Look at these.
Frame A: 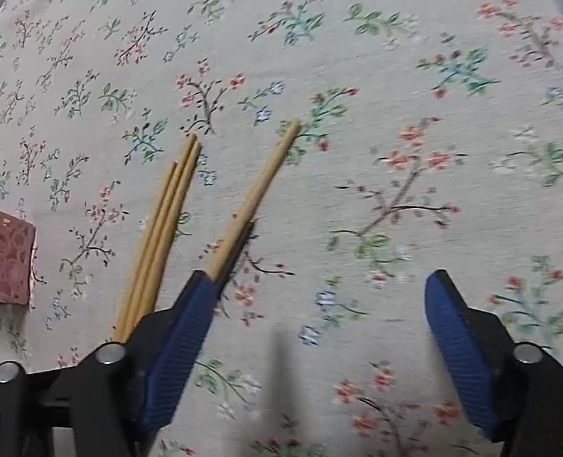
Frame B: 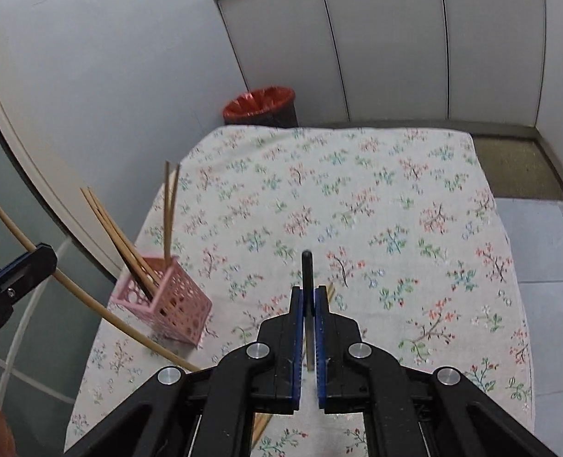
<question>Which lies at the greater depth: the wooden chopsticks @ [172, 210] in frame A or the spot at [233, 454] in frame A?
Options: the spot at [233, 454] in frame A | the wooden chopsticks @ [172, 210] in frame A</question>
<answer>the wooden chopsticks @ [172, 210] in frame A</answer>
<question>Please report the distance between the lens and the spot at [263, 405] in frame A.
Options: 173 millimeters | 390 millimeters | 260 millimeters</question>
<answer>173 millimeters</answer>
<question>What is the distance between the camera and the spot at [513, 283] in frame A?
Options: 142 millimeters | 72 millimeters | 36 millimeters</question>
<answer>142 millimeters</answer>
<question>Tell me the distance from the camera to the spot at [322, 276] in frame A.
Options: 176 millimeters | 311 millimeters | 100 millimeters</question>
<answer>176 millimeters</answer>
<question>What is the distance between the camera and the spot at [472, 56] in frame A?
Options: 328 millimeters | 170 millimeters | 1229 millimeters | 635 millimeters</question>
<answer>170 millimeters</answer>
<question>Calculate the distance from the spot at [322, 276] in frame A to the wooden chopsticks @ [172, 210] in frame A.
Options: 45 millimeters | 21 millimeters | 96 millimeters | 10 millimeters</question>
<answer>96 millimeters</answer>
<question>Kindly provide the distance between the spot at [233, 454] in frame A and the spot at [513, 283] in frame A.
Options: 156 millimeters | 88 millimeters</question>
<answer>156 millimeters</answer>
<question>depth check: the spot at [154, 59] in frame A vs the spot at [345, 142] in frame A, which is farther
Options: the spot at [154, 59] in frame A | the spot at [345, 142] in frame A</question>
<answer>the spot at [154, 59] in frame A</answer>
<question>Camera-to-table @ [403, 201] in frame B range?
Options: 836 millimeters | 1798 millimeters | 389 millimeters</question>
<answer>389 millimeters</answer>
